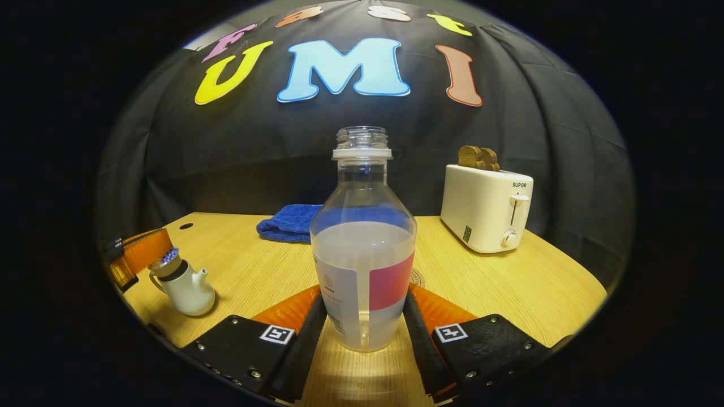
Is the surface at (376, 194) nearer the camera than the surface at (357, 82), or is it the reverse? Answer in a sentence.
It looks like the surface at (376, 194) is nearer.
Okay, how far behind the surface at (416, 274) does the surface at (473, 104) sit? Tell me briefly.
Around 0.162 m, I think.
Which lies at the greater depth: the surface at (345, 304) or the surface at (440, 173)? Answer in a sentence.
That's the surface at (440, 173).
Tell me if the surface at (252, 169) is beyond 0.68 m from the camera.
no
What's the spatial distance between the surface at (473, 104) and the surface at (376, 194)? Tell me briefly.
About 0.590 m.
